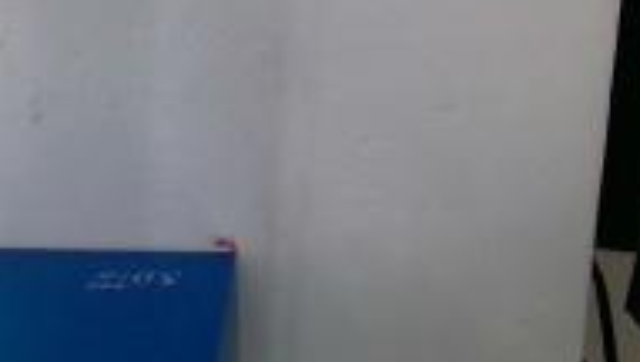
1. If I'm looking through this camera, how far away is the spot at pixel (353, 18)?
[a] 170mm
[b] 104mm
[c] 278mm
c
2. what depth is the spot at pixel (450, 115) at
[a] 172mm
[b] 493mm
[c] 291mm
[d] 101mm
c
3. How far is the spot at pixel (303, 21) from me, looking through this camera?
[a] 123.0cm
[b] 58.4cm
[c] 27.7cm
c
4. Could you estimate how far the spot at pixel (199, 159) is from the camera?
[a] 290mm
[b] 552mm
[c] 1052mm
a
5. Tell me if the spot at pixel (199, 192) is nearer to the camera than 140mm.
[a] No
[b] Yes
a
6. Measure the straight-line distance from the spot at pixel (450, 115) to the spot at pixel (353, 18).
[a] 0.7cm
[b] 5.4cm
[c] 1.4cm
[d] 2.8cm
b
